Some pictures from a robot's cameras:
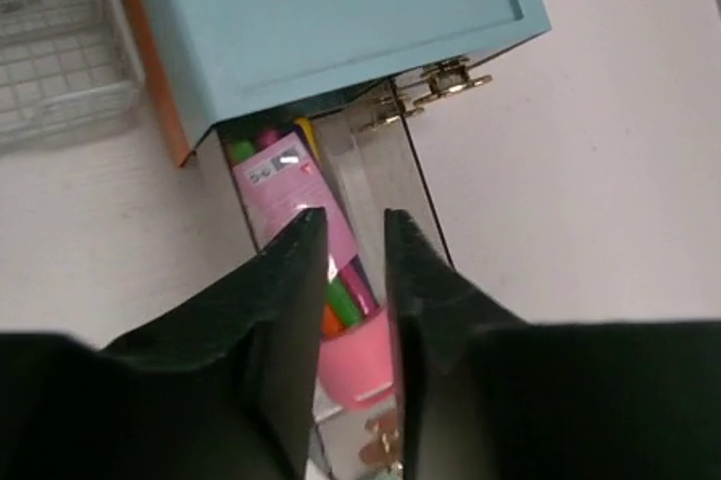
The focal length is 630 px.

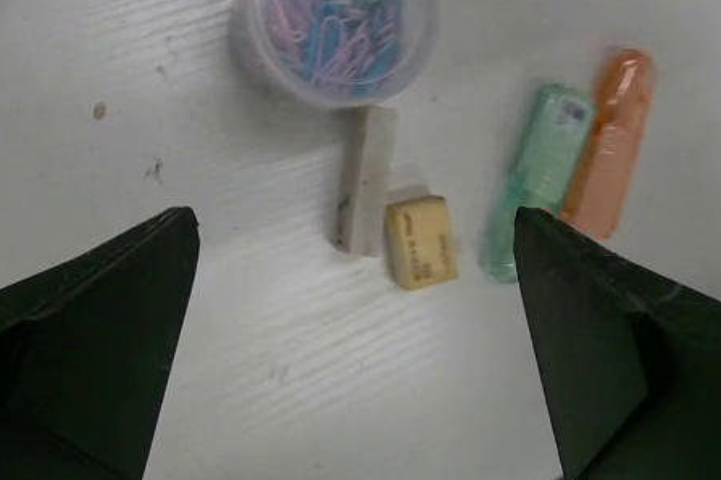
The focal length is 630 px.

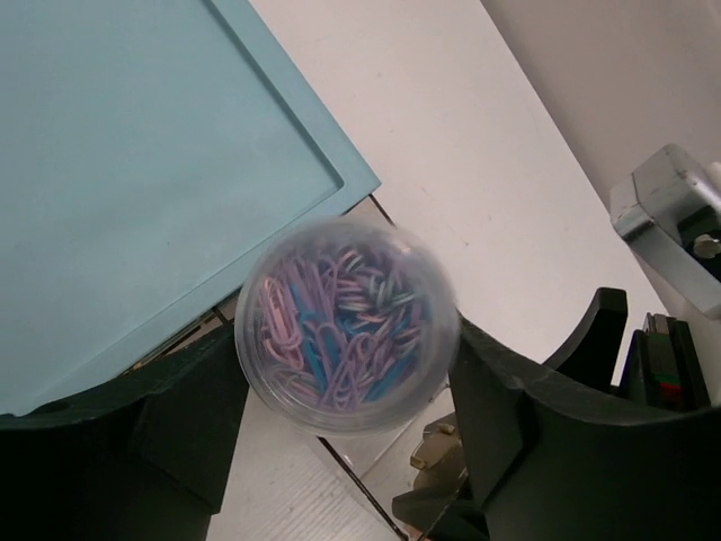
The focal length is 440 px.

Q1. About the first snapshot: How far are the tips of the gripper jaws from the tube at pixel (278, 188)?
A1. The gap is 4.4in.

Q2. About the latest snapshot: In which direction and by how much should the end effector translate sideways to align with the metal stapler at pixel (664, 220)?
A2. Estimate: 3.2in to the right.

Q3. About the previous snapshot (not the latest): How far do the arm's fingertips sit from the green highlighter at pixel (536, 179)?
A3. 5.1in, roughly.

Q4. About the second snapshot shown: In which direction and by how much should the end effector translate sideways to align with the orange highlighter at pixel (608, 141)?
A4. For the orange highlighter at pixel (608, 141): 4.1in to the right.

